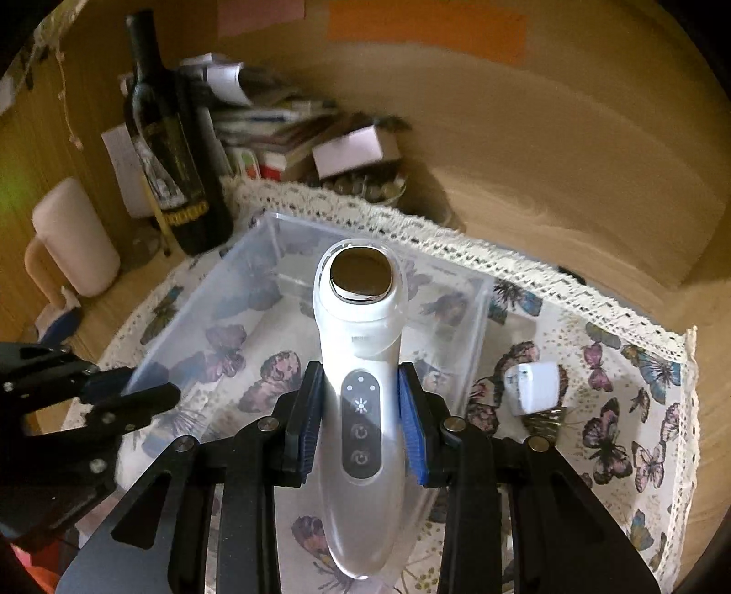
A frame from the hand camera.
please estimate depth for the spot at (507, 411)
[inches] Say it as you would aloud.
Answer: Seven inches
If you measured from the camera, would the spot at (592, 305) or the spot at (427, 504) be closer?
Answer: The spot at (427, 504)
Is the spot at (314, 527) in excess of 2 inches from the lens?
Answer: Yes
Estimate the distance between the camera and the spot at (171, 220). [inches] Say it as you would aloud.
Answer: Ten inches
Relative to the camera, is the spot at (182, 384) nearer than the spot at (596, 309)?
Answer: Yes
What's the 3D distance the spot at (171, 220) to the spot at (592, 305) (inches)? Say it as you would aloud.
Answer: Eighteen inches
